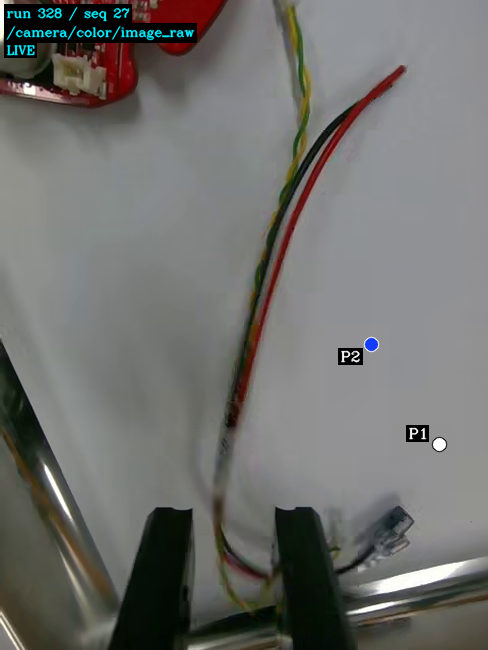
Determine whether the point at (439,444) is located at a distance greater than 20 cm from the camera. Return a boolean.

False

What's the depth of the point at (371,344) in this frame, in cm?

About 12.1 cm

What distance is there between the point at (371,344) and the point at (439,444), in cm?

About 4.6 cm

